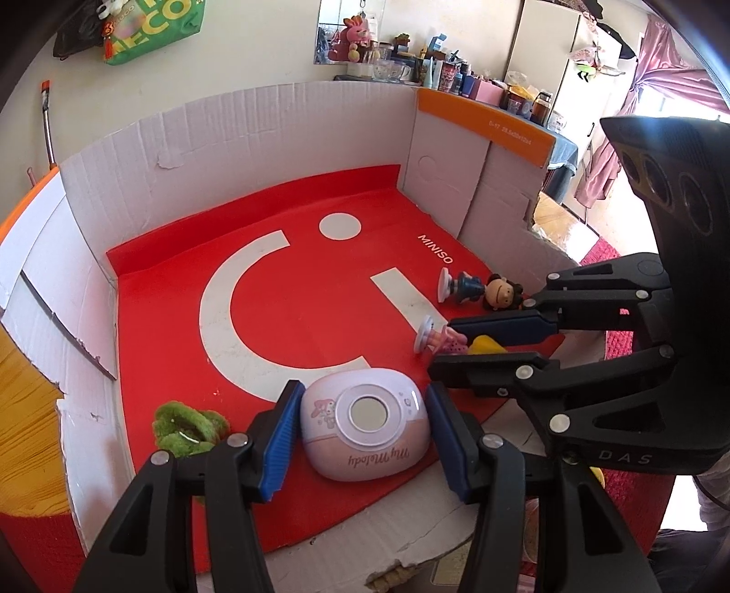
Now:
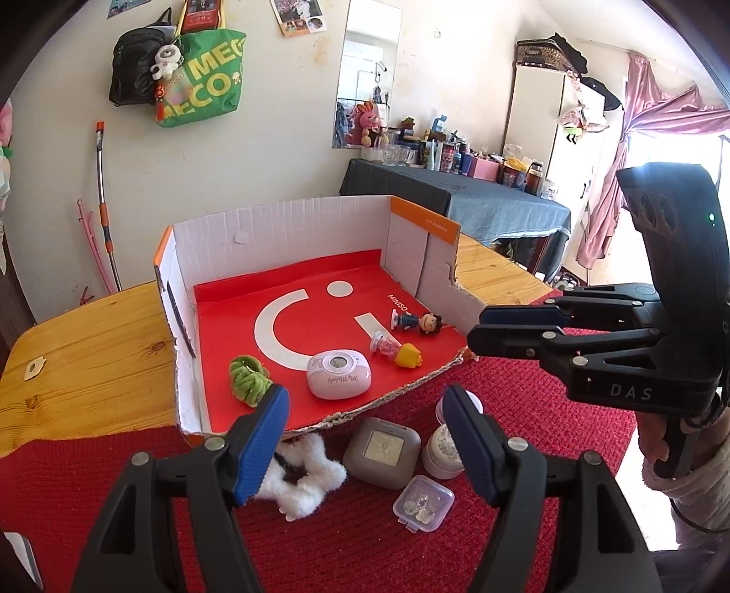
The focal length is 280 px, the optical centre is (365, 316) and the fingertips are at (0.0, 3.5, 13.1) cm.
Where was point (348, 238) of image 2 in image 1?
[352, 145]
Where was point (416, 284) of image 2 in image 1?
[460, 219]
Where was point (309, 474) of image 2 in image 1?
out of view
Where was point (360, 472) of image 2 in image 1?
out of view
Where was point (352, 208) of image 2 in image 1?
[360, 99]
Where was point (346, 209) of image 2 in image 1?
[350, 100]
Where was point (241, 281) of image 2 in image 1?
[179, 229]
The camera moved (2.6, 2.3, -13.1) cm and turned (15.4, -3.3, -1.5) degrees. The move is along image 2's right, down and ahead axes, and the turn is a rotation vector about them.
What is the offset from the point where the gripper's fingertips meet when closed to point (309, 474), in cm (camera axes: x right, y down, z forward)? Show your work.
Match in image 1: out of view, so can't triangulate
Estimated depth ≈ 15.8 cm
Right of the camera ≈ -3.6 cm
Down from the camera ≈ 10.2 cm
Offset = (right, down, depth) - fingertips = (-3.6, 10.2, 15.8) - (0.0, 3.5, 13.1) = (-3.6, 6.7, 2.7) cm
Between the fingers? no
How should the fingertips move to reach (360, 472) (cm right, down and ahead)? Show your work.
Match in image 1: out of view, so can't triangulate
Estimated depth ≈ 16.1 cm
Right of the camera ≈ -0.3 cm
Down from the camera ≈ 10.1 cm
Offset = (right, down, depth) - fingertips = (-0.3, 10.1, 16.1) - (0.0, 3.5, 13.1) = (-0.3, 6.6, 3.0) cm
Between the fingers? no
